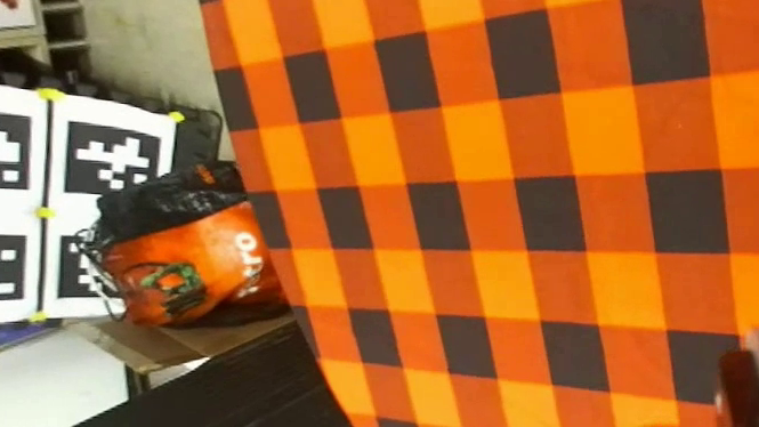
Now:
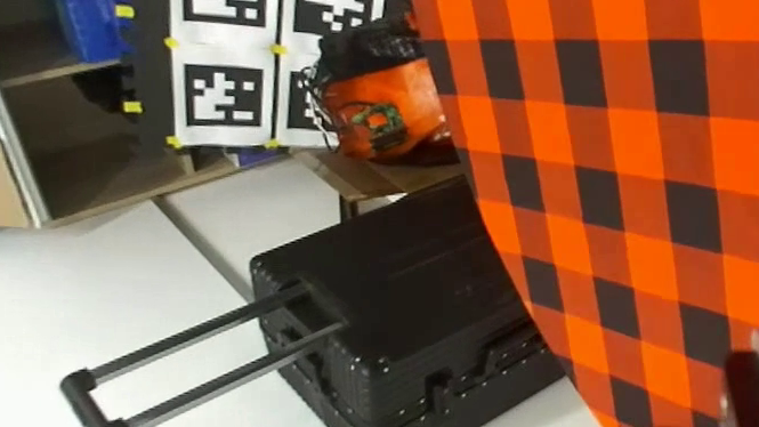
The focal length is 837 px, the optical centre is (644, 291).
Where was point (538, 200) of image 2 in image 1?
[394, 355]
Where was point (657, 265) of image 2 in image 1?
[538, 412]
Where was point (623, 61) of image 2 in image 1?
[487, 201]
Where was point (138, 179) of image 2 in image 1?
out of view
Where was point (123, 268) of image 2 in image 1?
out of view
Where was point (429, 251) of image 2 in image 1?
[242, 420]
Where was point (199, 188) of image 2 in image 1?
out of view
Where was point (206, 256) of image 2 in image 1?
out of view
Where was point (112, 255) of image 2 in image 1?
out of view
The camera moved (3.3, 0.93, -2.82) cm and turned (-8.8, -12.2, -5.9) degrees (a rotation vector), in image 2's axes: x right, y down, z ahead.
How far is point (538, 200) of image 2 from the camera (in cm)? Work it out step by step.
In image 1: (394, 355)
Lens distortion: small
With the camera's turn undone = (394, 355) rotated by (8.8, 12.2, 5.9) degrees = (580, 210)
Parallax in x = 580 − 538 = 42 px
Pixels from centre = 580 − 644 = -64 px
Depth = (focal length × move right − pixels from centre × move ahead) ÷ parallax = (837 × 3.3 − (-64) × (-2.82)) ÷ 42 = (2762.1 − 180.48) ÷ 42 = 2581.62 ÷ 42 = 61.5 cm
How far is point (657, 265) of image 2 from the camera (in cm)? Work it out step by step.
In image 1: (538, 412)
Lens distortion: small
With the camera's turn undone = (538, 412) rotated by (8.8, 12.2, 5.9) degrees = (712, 280)
Parallax in x = 712 − 657 = 55 px
Pixels from centre = 712 − 644 = 68 px
Depth = (focal length × move right − pixels from centre × move ahead) ÷ parallax = (837 × 3.3 − 68 × (-2.82)) ÷ 55 = (2762.1 − (-191.76)) ÷ 55 = 2953.86 ÷ 55 = 53.7 cm
